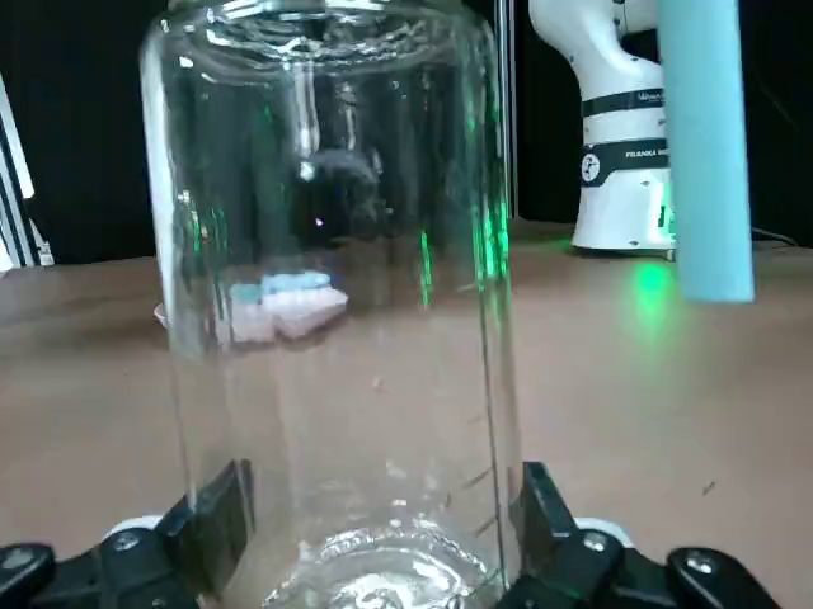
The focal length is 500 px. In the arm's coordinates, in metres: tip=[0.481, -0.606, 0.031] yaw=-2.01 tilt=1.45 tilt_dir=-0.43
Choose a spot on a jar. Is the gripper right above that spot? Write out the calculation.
Jar: pixel (328, 171)
Going straight down, the gripper lands at: (393, 560)
Error right in the picture ≈ 0.002 m
Error up in the picture ≈ -0.042 m (as if seen from straight overhead; perspective puts the point's pixel above the landing spot)
Picture right, in the arm's axes = (cos(yaw), sin(yaw)) = (cos(-2.01), sin(-2.01)) = (-0.425, -0.905)
Picture up, in the arm's axes = (-sin(yaw), cos(yaw)) = (0.905, -0.425)
Move = error right * picture right + error up * picture up = 0.002 * (-0.425, -0.905) + (-0.042) * (0.905, -0.425) = (-0.039, 0.016) m
Goal = tip + move = (0.481, -0.606) + (-0.039, 0.016) = (0.442, -0.590) m
Distance to move = sqrt((-0.039)^2 + 0.016^2) = 0.042 m
Lined up (within 0.02 m)? 0.042 >= 0.02, so no
